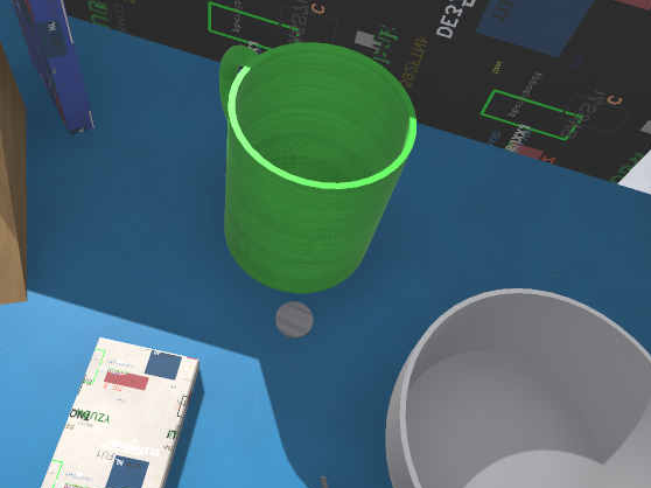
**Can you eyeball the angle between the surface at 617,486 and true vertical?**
approximately 20 deg

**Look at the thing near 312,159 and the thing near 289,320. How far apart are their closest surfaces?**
approximately 0.6 cm

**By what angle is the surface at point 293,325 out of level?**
approximately 0 deg

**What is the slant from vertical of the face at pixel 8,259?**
approximately 55 deg

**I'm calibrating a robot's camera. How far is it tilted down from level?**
approximately 59 deg

